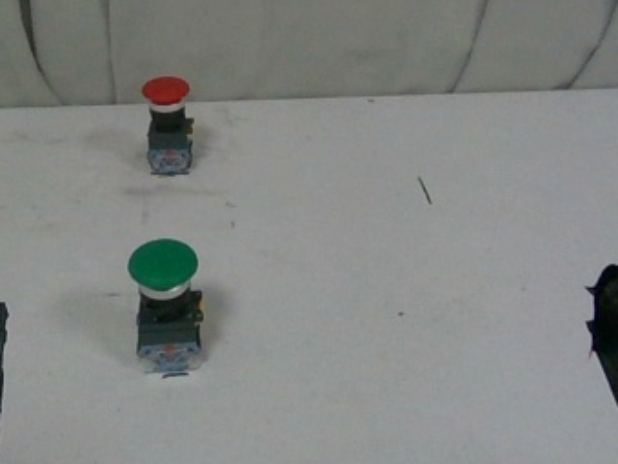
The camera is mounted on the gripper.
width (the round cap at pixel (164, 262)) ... 0.036 meters
